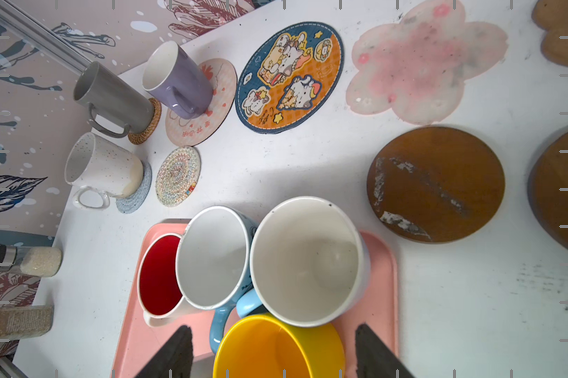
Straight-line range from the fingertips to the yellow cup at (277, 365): 7 inches.
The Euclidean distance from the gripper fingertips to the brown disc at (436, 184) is 8 inches.
